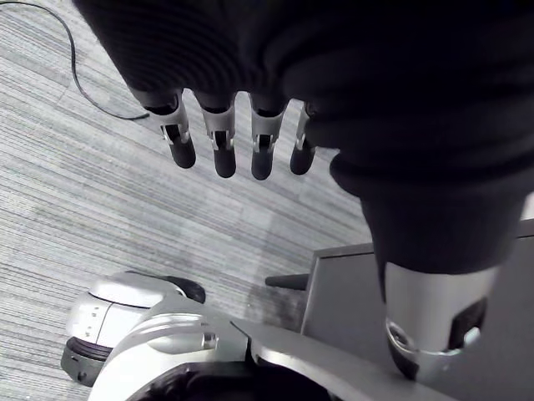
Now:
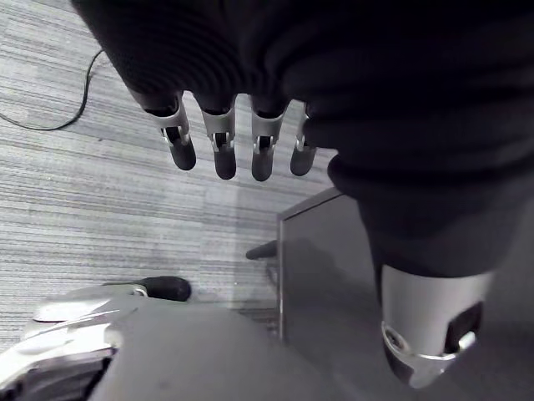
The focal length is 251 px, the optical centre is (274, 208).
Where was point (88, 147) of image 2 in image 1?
[151, 142]
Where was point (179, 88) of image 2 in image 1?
on the gripper
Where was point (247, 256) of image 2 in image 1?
[266, 281]
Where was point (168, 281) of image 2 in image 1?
[188, 285]
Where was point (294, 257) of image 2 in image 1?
[327, 298]
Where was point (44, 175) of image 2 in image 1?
[106, 157]
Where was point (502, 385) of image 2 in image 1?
out of view
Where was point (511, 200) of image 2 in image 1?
on the gripper
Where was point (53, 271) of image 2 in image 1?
[87, 248]
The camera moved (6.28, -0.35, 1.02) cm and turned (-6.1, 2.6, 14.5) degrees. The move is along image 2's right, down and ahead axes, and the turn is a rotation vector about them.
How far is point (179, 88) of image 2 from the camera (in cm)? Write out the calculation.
Match in image 1: it moves with the camera, so can't triangulate
Estimated depth: about 8.3 cm
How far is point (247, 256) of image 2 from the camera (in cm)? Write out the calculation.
Match in image 1: (266, 281)
Lens distortion: small
Corrected for the turn = (266, 281) rotated by (6.1, -2.6, -14.5) degrees = (270, 254)
Parallax in x = 270 - 247 = 23 px
Pixels from centre = 270 - 274 = -4 px
Depth = (focal length * move right - pixels from centre * move ahead) / parallax = (251 * 6.28 - (-4) * 1.02) / 23 = (1576.28 - (-4.08)) / 23 = 1580.36 / 23 = 68.7 cm
